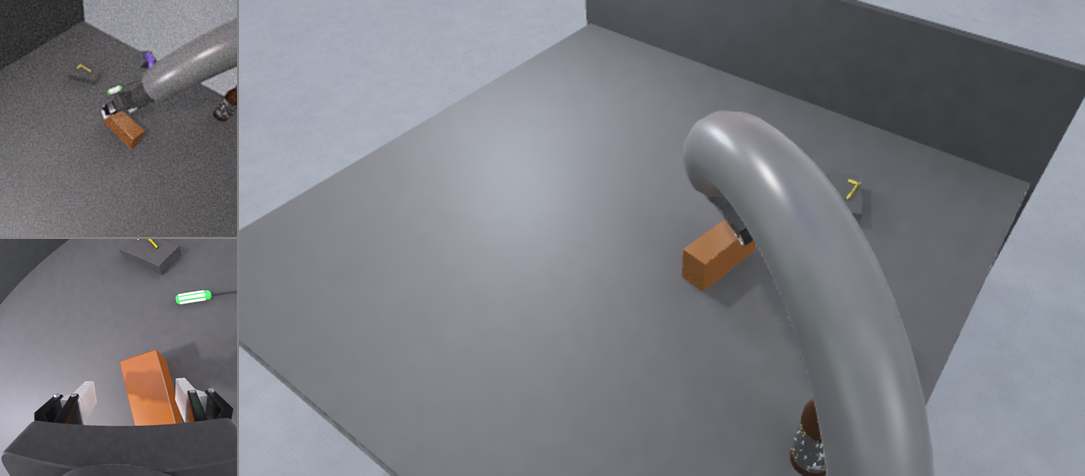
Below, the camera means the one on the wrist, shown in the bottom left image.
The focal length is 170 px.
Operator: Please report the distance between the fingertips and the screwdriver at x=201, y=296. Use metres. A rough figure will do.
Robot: 0.17 metres
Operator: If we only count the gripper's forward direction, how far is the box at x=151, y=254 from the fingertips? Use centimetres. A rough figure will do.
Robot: 14 centimetres
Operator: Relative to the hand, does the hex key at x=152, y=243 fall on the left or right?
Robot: Right
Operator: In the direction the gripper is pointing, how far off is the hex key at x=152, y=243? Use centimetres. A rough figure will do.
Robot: 15 centimetres
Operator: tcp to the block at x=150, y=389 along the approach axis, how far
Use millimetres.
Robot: 18 millimetres
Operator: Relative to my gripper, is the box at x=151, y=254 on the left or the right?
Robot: Right
